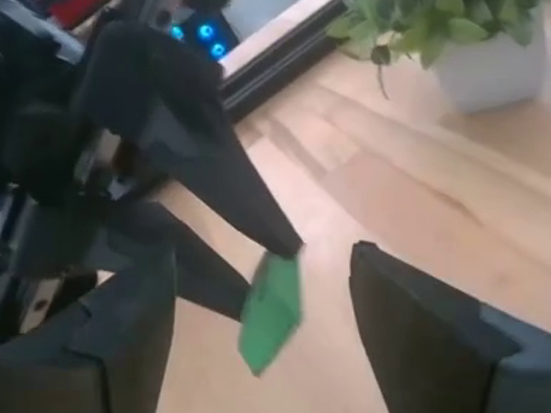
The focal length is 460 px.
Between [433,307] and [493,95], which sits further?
[493,95]

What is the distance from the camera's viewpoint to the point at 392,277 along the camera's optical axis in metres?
0.09

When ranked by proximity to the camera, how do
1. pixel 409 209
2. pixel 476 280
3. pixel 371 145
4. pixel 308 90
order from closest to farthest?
1. pixel 476 280
2. pixel 409 209
3. pixel 371 145
4. pixel 308 90

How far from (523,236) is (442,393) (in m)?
0.21

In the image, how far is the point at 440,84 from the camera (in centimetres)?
32.0

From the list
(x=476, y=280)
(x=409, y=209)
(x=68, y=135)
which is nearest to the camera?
(x=68, y=135)

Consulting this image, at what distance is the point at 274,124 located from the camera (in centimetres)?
45.6

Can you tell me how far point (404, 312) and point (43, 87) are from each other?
0.13 m

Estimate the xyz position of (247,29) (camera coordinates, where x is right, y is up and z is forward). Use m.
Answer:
(-0.194, 1.227, 3.128)

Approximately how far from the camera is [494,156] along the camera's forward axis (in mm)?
303

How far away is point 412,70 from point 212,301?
0.34m

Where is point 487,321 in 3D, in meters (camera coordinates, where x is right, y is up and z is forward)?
(0.032, -0.017, 0.073)

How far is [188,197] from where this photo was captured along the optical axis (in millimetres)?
442

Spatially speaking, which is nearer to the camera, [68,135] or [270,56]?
[68,135]

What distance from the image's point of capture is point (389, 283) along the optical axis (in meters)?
0.09

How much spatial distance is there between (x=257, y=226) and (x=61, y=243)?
0.228 feet

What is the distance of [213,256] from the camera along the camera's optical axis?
0.15 meters

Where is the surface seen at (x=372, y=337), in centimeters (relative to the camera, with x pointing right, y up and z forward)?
(1.9, -2.6, 9.7)

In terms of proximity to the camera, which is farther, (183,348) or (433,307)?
(183,348)

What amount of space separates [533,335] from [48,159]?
145mm

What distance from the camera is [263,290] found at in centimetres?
11.8

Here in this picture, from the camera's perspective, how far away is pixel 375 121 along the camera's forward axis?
15.12 inches
